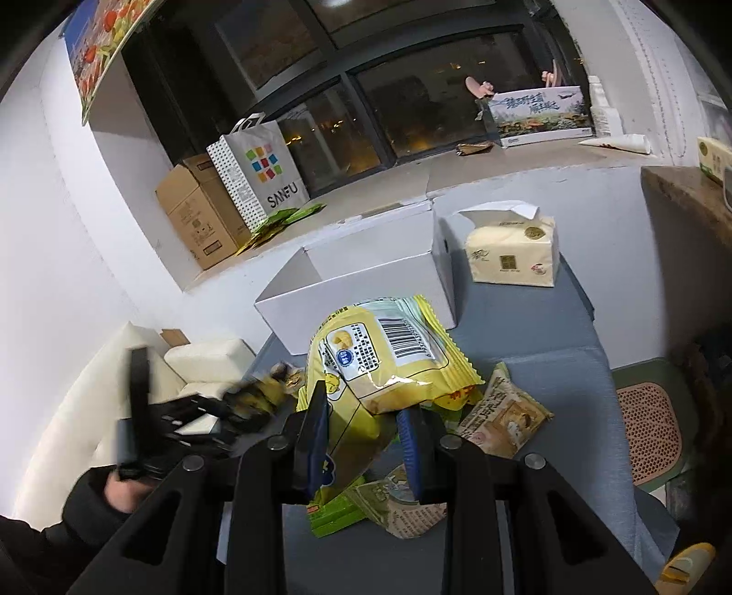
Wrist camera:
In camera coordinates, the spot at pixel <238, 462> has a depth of seven centimetres.
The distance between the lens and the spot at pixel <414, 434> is eight centimetres.
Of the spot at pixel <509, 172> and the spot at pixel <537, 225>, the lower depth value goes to the spot at pixel <537, 225>.
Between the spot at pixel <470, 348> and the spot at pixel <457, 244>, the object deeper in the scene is the spot at pixel <457, 244>.
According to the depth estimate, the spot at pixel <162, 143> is eighty-one centimetres from the camera.
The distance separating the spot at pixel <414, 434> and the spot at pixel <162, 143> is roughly one hundred thirty-eight centimetres.
